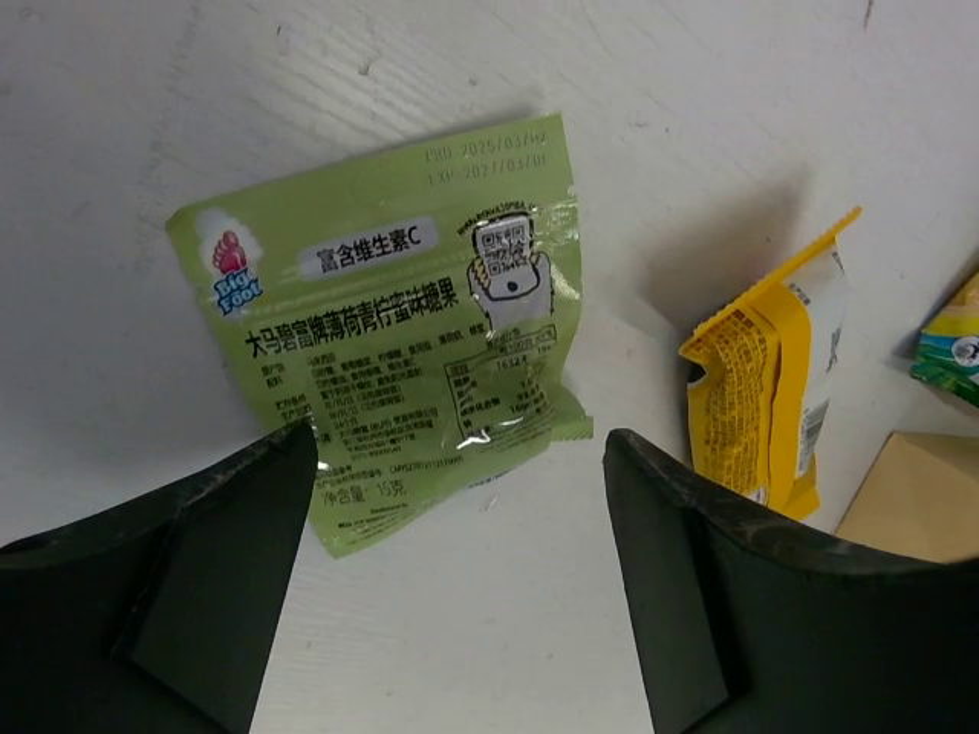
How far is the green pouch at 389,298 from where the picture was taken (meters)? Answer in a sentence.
From where the picture was taken, the green pouch at 389,298 is about 0.141 meters away.
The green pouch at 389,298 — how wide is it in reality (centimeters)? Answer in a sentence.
The width of the green pouch at 389,298 is 8.8 centimeters.
